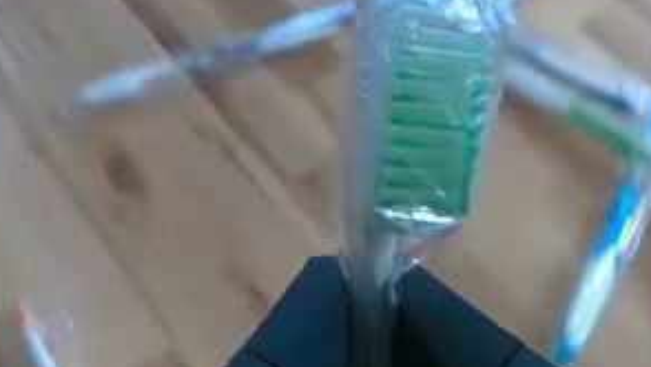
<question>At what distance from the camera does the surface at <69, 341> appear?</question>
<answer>33.6 cm.</answer>
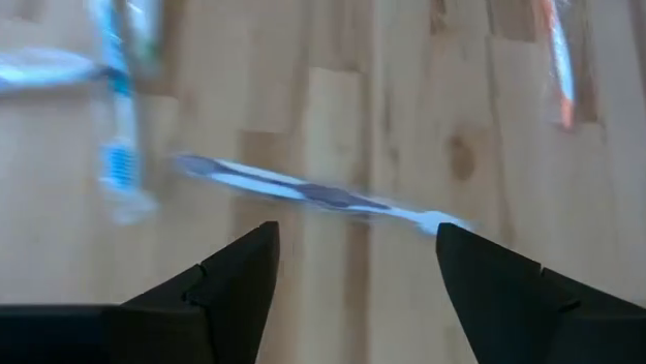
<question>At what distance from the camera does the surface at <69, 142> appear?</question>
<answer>20.4 cm.</answer>
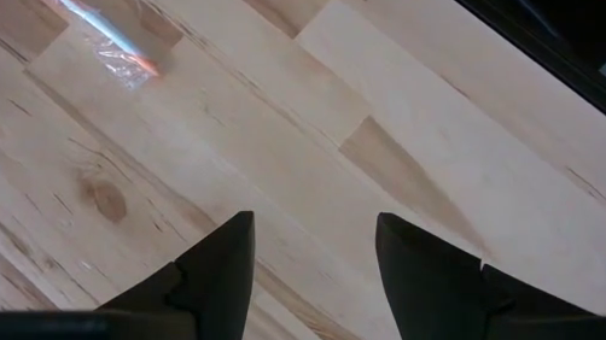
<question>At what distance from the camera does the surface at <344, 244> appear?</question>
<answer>24.0 cm.</answer>
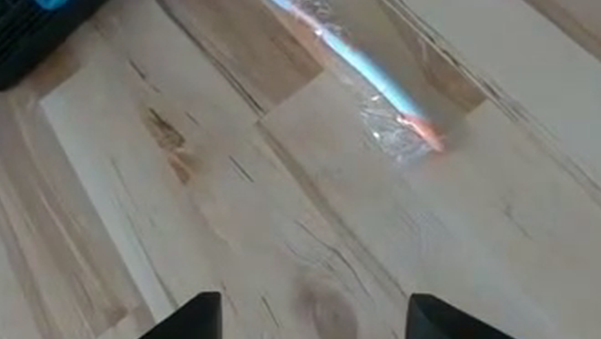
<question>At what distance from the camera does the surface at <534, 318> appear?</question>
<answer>22.0 cm.</answer>
